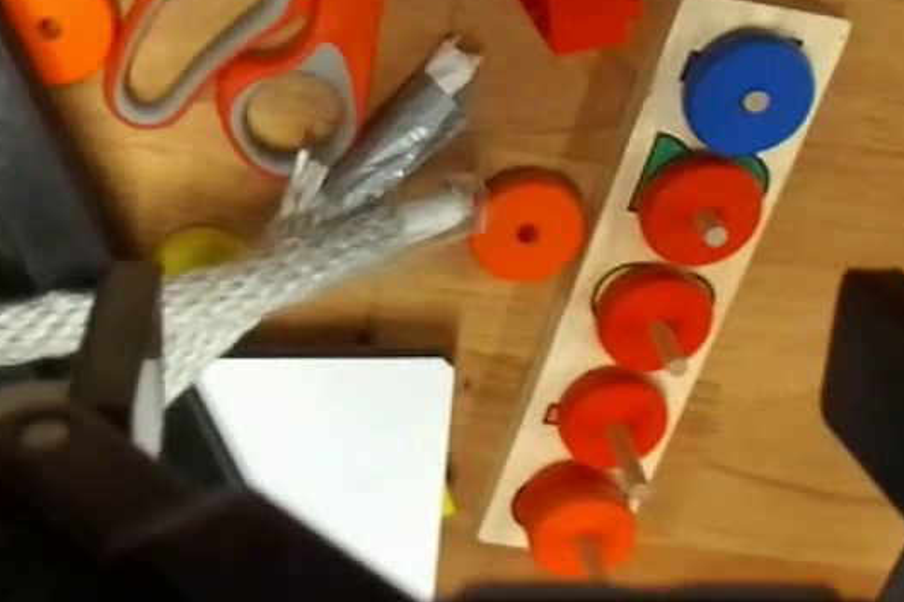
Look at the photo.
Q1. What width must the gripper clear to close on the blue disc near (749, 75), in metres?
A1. 0.037 metres

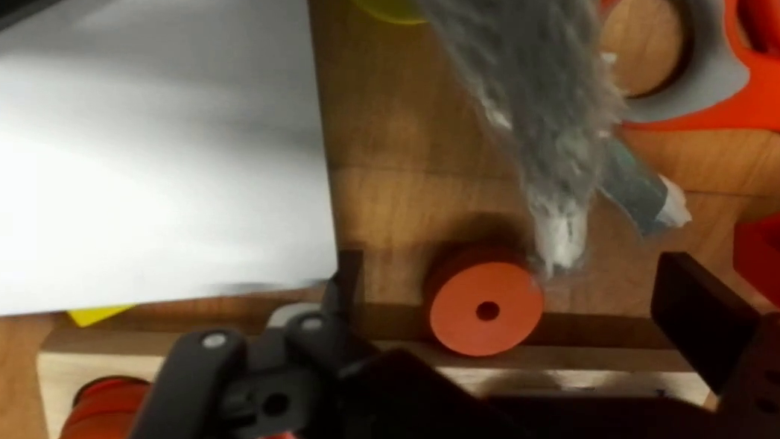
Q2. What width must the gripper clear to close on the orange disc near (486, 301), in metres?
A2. 0.034 metres

